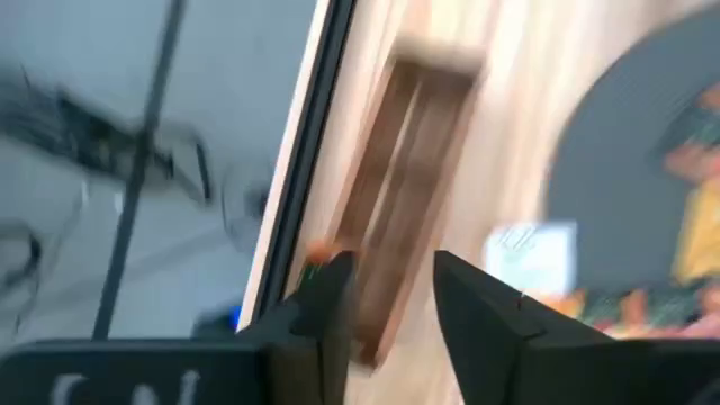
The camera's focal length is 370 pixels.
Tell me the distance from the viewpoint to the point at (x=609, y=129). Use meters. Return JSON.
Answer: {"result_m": 0.293}
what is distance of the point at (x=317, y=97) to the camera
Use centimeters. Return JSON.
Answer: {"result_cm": 33.3}
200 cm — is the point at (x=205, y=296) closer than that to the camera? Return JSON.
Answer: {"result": true}
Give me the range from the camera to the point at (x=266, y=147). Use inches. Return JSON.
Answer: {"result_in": 49.8}
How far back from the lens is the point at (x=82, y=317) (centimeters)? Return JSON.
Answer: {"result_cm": 140.9}
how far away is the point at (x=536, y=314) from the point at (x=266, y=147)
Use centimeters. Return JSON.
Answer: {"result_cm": 127.5}
